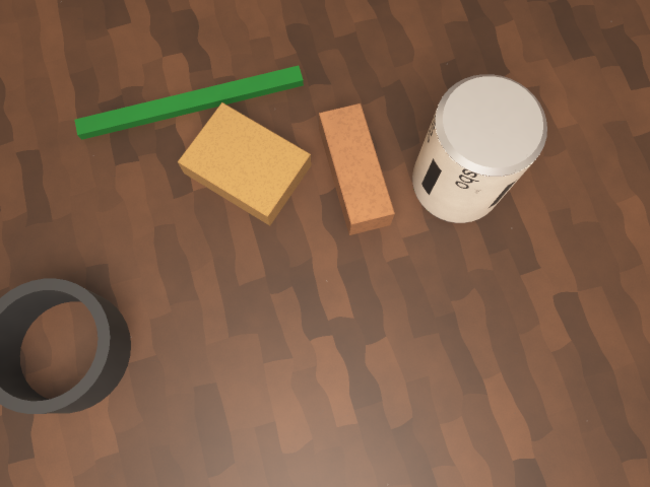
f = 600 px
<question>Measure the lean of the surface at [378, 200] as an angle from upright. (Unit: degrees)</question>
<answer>90°</answer>
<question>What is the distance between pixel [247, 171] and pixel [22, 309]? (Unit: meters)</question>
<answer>0.194 m</answer>
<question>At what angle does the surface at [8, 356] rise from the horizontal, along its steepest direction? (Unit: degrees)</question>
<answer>90°</answer>
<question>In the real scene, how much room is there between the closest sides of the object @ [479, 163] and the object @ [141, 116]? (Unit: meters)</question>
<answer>0.119 m</answer>
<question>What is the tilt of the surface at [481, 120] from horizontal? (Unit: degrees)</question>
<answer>0°</answer>
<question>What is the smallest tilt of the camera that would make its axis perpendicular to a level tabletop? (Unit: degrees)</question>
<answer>15°</answer>
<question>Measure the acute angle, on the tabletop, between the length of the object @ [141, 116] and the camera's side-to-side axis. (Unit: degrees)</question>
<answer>16°</answer>
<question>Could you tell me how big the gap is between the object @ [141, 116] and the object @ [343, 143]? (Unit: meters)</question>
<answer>0.044 m</answer>
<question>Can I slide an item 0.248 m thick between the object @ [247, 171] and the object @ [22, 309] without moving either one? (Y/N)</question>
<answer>N</answer>
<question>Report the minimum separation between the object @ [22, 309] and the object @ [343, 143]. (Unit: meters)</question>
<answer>0.187 m</answer>
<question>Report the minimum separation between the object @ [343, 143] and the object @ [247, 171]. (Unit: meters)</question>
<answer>0.015 m</answer>
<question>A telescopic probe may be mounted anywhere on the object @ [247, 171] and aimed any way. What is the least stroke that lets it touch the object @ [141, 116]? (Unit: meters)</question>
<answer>0.011 m</answer>
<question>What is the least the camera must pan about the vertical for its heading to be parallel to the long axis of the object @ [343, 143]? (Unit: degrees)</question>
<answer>17°</answer>
